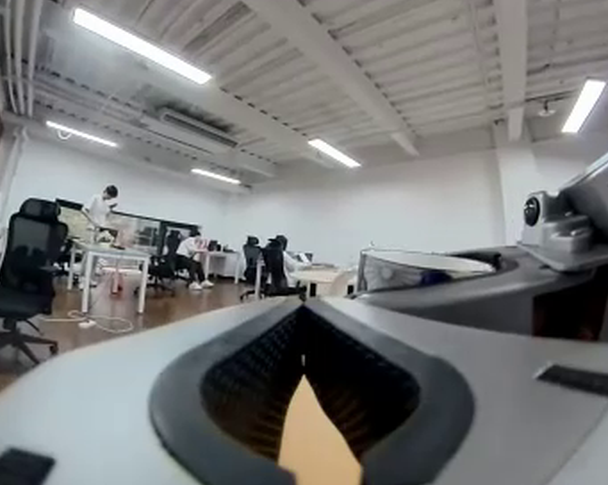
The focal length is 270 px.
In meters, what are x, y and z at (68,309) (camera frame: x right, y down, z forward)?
(-2.556, 0.902, 2.466)

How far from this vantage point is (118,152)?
371.8cm

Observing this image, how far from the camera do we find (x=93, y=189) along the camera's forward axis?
3.707 meters

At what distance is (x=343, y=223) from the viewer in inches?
184.77

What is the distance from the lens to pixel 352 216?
15.128 feet

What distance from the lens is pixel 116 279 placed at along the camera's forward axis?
3.581m

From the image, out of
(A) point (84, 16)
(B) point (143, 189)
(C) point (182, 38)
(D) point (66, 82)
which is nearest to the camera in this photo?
(A) point (84, 16)

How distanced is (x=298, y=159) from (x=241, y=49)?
122.53 inches

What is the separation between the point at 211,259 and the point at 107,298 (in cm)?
228.7

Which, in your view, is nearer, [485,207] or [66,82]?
[66,82]

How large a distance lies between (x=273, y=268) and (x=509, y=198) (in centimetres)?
340.3

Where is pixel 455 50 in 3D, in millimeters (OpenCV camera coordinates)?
(1517, -1745, 1954)

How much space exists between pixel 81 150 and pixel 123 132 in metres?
0.799

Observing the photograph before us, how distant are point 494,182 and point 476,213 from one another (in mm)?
526

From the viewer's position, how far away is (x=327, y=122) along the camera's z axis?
11.974 feet

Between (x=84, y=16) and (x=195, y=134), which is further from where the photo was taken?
(x=195, y=134)

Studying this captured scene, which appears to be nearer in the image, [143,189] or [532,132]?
[532,132]

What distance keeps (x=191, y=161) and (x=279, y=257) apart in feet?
8.811

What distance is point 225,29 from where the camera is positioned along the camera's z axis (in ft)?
5.980

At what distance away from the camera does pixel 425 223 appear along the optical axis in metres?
4.028

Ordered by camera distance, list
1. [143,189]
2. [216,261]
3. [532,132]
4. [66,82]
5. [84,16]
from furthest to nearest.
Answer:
[216,261], [143,189], [532,132], [66,82], [84,16]

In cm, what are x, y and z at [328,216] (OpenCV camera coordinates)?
(45.3, -45.5, 482.7)

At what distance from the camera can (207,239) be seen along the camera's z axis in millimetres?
5251
